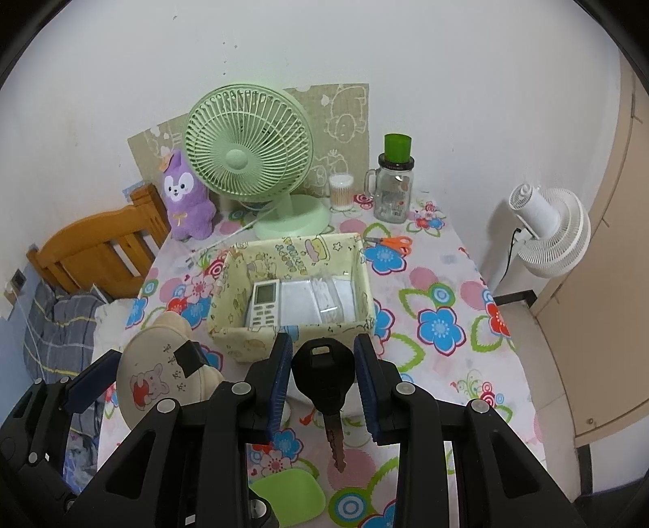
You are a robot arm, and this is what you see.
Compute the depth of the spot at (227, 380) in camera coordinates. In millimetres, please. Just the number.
318
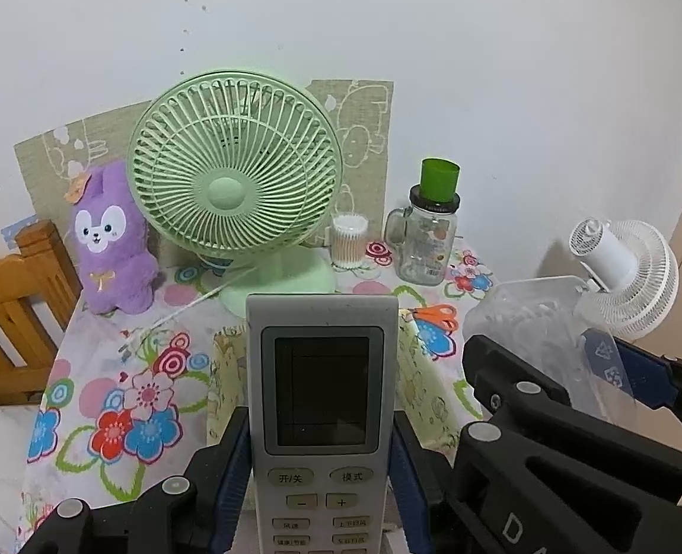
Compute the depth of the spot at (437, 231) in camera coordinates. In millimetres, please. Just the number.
492
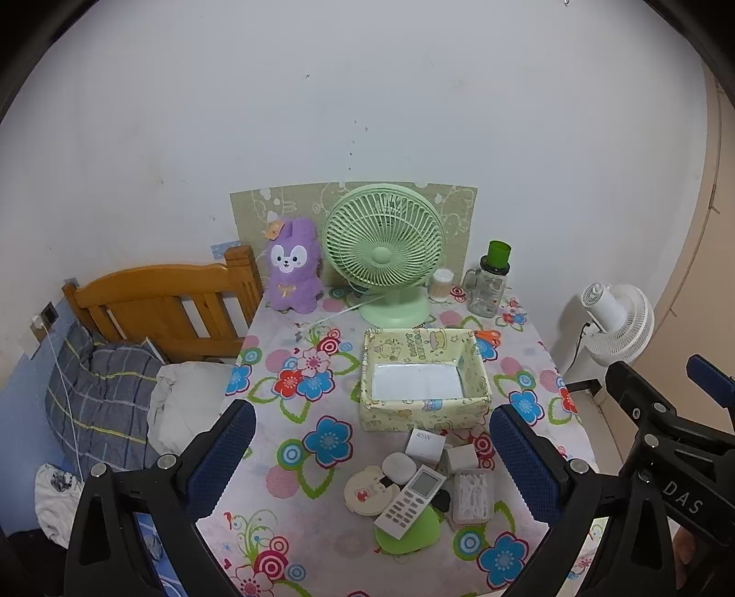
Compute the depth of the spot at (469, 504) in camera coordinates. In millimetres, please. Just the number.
334
